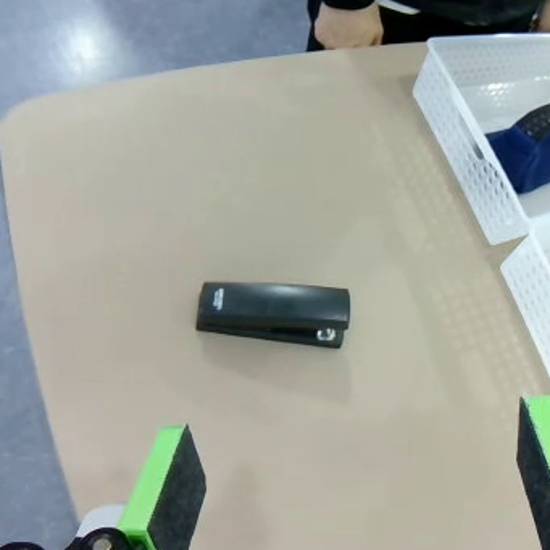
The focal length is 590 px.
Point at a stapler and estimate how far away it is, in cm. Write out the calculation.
Pixel: (273, 313)
Opposite edges: (199, 303), (348, 319)
Span in pixels = √((348 − 199)² + (319 − 303)²) = 150 px
Real span ≈ 11.2 cm
Depth = focal length × real span ÷ span in pixels = 590 × 11.2 ÷ 150 = 44.1 cm
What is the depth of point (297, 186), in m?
0.533
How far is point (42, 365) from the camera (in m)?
0.415
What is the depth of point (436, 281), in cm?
52.9
